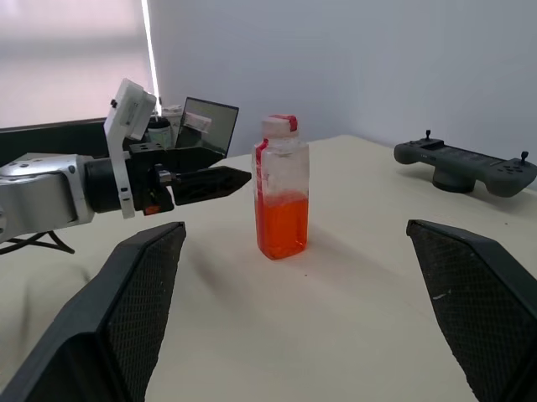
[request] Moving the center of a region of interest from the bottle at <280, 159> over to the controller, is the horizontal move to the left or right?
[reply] right
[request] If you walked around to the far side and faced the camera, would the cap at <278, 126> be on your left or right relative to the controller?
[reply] right
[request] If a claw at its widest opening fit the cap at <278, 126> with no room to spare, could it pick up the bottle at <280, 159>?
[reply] no
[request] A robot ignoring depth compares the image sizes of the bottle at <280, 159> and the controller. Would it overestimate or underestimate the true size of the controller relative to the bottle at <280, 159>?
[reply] underestimate
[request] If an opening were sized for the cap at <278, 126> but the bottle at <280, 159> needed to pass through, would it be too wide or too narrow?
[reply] too narrow
